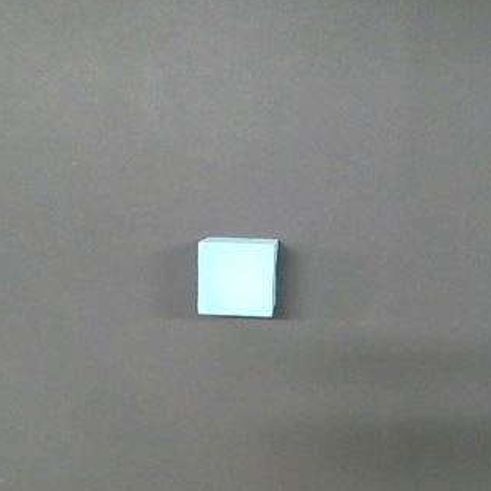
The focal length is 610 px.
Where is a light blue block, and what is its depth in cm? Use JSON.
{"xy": [236, 268], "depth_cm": 48.1}
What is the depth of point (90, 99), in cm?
52.1
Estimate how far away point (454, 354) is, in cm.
55.9
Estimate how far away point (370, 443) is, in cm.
58.3
